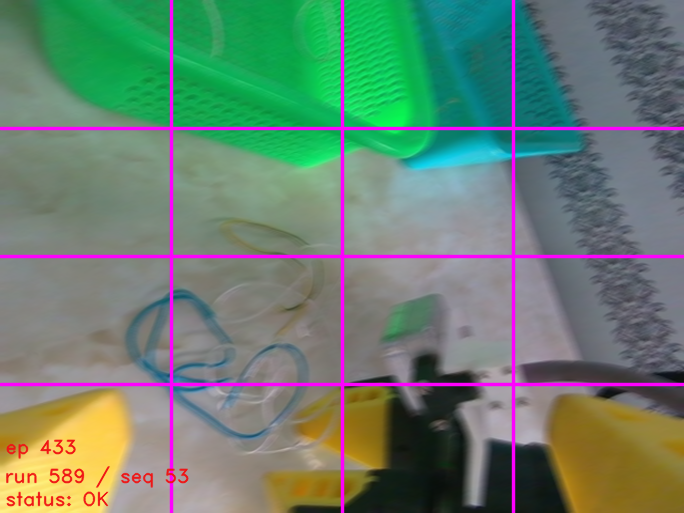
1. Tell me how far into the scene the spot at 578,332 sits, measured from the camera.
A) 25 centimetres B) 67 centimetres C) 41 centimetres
B
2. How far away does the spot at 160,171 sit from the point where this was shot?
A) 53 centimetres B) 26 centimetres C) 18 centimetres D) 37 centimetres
B
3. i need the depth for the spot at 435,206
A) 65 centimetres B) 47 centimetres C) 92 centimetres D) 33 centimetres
B
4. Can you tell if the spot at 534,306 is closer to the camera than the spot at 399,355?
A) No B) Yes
A
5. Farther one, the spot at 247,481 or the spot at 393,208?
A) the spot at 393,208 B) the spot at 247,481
A
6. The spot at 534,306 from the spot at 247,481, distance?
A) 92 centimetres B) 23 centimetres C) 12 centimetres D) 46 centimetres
D
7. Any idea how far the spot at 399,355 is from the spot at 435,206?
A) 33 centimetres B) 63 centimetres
A
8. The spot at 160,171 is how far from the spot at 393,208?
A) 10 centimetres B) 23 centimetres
B
